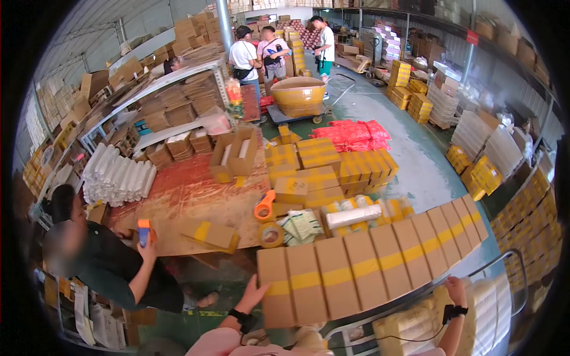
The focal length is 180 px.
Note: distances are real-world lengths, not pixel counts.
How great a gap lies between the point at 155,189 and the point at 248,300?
109.6cm

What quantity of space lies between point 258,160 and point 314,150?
48.9cm

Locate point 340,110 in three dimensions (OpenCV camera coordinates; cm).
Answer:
(94.7, -137.6, 326.9)

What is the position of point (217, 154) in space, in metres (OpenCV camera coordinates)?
(-0.454, -0.167, 1.045)

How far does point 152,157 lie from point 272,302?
4.325 ft

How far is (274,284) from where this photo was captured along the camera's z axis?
53.8cm

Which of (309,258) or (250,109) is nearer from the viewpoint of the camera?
(309,258)

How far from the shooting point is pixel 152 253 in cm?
55.5

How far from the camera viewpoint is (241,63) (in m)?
2.022

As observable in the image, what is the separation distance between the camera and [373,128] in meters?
1.707

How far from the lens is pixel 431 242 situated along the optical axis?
1.813 feet

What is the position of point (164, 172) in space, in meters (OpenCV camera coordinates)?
(-0.977, -0.069, 1.161)

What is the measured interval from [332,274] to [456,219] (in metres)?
0.676

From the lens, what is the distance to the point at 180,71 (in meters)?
0.831

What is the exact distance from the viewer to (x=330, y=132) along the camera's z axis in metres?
1.675

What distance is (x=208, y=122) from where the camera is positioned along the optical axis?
1.065 m

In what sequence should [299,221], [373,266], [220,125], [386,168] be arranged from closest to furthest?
[373,266] < [299,221] < [220,125] < [386,168]

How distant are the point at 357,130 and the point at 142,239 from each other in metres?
1.872

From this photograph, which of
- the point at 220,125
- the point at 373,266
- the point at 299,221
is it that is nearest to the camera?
the point at 373,266

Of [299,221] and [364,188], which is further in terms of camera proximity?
[364,188]

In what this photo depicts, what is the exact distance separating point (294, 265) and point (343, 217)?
366 millimetres

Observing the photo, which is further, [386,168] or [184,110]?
[386,168]

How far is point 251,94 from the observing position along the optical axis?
1771 millimetres
